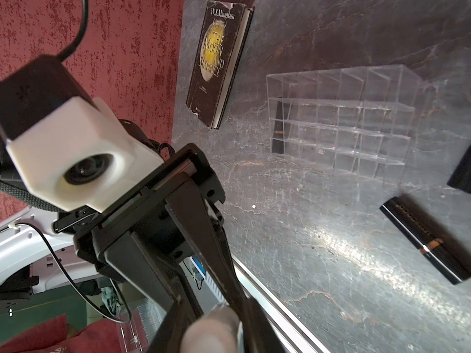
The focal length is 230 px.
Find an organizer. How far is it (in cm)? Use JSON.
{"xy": [349, 123], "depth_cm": 27.8}
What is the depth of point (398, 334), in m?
0.245
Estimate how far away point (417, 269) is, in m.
0.230
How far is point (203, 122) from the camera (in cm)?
52.0
